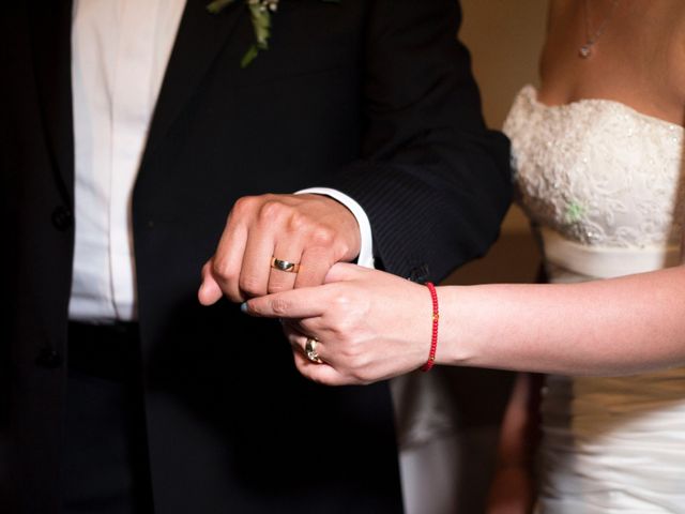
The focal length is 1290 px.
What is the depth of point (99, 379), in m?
1.168
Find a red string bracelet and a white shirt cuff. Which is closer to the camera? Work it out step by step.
Red string bracelet: pixel (434, 329), depth ≈ 85.6 cm
White shirt cuff: pixel (360, 221), depth ≈ 95.7 cm
Depths: 85.6 < 95.7
Answer: red string bracelet
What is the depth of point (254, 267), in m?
0.870
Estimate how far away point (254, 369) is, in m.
1.103
